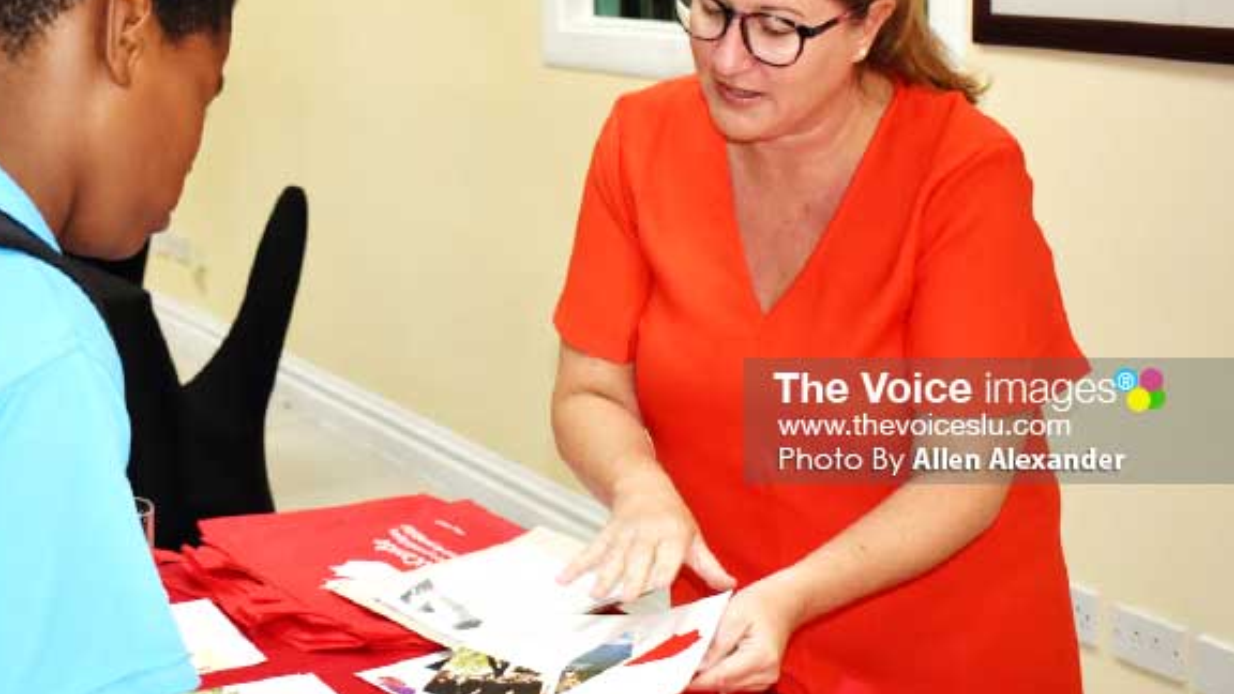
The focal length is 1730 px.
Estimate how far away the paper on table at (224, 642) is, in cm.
172.5
